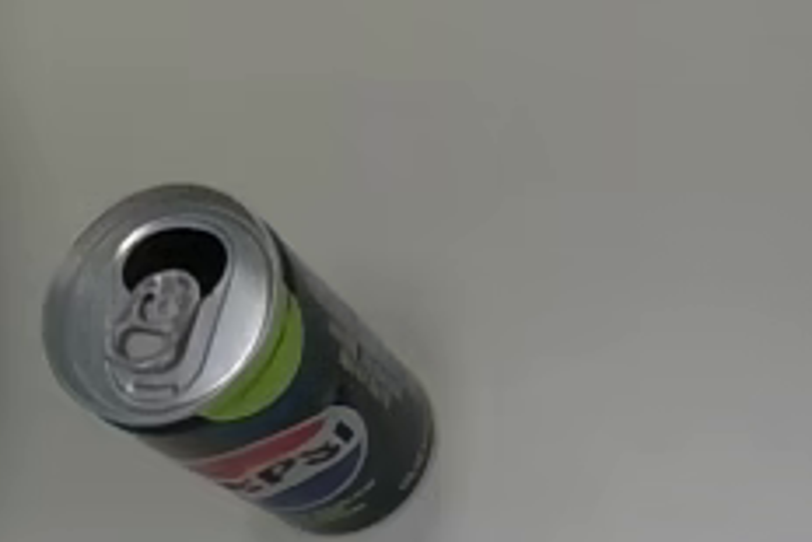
In reality, the can located at column 194, row 326 is 48 millimetres wide.
The range from the camera to the can located at column 194, row 326 is 275 millimetres.
